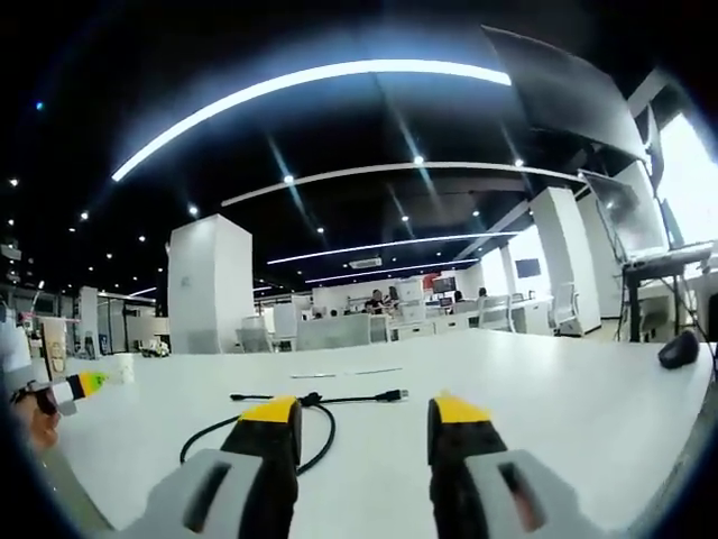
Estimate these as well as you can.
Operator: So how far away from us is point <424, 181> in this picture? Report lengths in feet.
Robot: 11.0
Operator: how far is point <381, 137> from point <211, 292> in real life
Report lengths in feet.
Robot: 9.7
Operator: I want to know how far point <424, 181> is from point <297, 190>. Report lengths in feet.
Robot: 6.5
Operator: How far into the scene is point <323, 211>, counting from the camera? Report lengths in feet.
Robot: 13.5
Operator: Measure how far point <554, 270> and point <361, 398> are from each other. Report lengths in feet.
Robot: 14.7
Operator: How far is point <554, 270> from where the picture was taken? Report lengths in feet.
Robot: 10.5
